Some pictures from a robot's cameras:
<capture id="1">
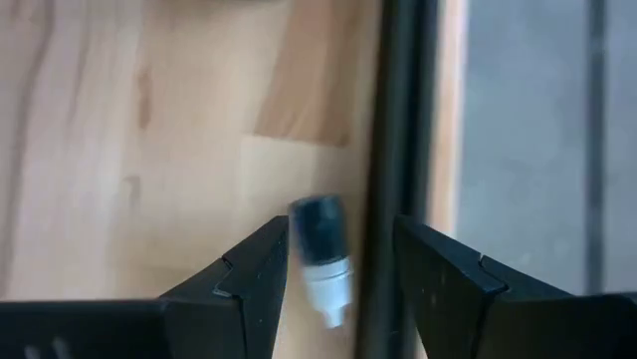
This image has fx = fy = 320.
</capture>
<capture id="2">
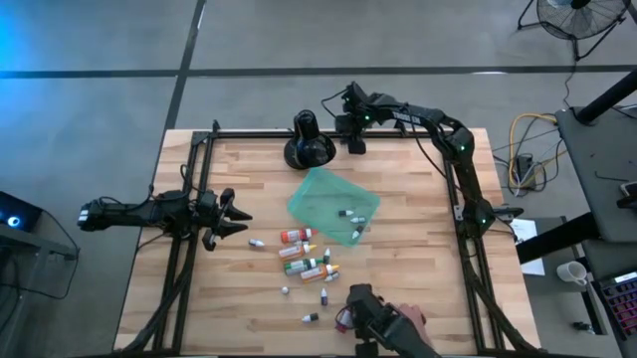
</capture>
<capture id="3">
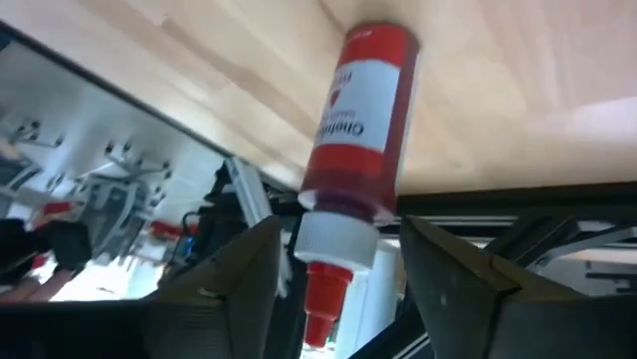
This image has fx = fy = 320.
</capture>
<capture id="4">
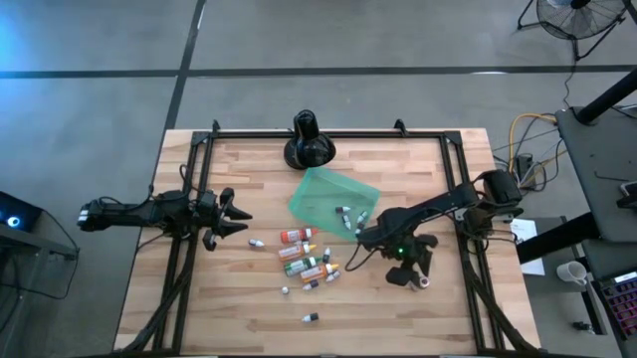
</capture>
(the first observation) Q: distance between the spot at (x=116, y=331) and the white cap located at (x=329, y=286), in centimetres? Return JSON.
{"value_cm": 9.1}

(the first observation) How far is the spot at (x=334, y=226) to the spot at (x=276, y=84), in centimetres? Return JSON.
{"value_cm": 6.4}

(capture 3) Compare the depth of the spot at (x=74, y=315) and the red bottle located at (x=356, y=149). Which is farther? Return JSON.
{"value": "red bottle located at (x=356, y=149)"}

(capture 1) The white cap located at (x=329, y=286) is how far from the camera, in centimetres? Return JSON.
{"value_cm": 12.0}

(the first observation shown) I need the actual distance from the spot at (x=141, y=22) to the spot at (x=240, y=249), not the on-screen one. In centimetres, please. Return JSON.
{"value_cm": 10.6}

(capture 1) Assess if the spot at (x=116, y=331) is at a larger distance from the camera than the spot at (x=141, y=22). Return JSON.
{"value": false}

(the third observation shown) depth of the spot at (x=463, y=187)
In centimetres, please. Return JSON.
{"value_cm": 24.6}

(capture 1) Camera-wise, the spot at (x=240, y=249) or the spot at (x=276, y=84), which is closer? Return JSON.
{"value": "spot at (x=240, y=249)"}

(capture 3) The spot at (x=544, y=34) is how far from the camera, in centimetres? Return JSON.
{"value_cm": 11.6}

